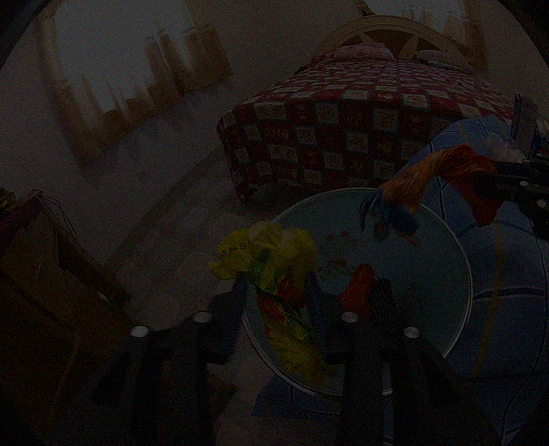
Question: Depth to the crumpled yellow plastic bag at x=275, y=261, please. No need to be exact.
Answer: About 4 inches from the camera.

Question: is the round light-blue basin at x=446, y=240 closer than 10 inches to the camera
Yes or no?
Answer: yes

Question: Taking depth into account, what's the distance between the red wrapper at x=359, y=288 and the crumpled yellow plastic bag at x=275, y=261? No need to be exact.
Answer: About 8 inches, straight-line.

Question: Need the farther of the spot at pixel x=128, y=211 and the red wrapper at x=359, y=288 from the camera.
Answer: The spot at pixel x=128, y=211 is farther.

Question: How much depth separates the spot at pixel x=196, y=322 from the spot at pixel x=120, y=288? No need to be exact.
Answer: Close to 34 inches.

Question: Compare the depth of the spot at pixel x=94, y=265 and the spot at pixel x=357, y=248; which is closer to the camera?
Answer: The spot at pixel x=357, y=248 is closer to the camera.

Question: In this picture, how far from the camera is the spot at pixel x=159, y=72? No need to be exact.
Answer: Roughly 40 inches.

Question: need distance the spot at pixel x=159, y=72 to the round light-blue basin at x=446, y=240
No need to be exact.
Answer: Close to 67 inches.

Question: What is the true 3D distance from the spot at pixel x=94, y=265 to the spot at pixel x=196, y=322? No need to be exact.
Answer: Looks like 50 inches.

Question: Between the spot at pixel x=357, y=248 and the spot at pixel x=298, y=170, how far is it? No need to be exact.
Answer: I get 26 inches.

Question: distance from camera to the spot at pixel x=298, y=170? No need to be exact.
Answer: Close to 35 inches.

